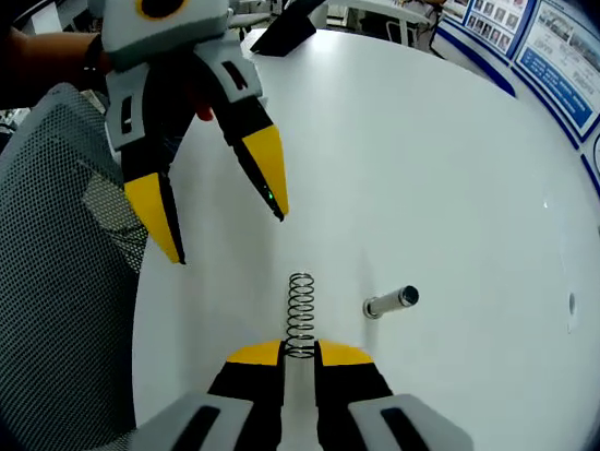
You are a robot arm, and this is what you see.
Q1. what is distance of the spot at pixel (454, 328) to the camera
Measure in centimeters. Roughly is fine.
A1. 15 cm

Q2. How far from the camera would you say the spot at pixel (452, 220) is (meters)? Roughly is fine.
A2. 0.20 m

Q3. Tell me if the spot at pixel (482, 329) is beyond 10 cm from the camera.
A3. yep

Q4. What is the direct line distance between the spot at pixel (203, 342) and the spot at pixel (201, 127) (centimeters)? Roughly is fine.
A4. 23 cm

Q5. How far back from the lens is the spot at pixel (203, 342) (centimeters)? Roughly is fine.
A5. 14 cm

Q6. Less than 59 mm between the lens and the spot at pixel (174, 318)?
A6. nope

